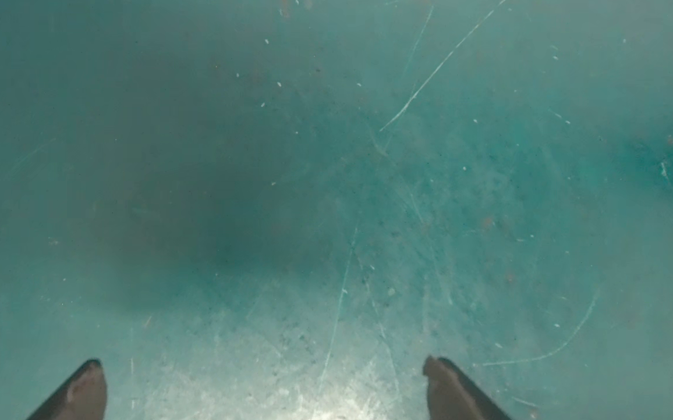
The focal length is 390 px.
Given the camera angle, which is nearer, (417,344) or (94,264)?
(94,264)

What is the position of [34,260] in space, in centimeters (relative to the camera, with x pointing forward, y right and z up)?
(13.4, -11.5, -1.8)

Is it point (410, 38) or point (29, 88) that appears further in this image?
point (410, 38)

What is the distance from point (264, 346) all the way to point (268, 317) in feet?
0.034

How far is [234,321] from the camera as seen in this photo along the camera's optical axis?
0.153 m

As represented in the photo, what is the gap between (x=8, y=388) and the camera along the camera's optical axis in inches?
5.20

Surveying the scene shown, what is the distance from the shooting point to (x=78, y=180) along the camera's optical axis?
0.451 feet

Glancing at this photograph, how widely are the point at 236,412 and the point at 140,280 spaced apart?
6.0cm

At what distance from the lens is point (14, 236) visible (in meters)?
0.132

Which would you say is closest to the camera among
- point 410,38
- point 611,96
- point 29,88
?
point 29,88

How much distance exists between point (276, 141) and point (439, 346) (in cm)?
10.2

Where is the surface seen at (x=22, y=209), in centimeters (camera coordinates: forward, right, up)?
(13.2, -12.0, -0.1)

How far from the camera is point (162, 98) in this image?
14.5 cm

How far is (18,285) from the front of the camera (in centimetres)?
13.2

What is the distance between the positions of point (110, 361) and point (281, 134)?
10.5 cm

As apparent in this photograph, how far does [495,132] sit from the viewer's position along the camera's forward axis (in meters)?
0.182

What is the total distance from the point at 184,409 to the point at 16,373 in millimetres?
63

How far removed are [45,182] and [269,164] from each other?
0.288ft

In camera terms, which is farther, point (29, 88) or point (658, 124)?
point (658, 124)

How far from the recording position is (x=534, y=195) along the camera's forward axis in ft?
0.611

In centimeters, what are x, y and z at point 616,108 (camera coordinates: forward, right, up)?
(19.7, 12.2, 4.4)

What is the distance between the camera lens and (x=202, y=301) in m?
0.150

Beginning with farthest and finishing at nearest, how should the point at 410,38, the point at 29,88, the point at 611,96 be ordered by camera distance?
the point at 611,96
the point at 410,38
the point at 29,88
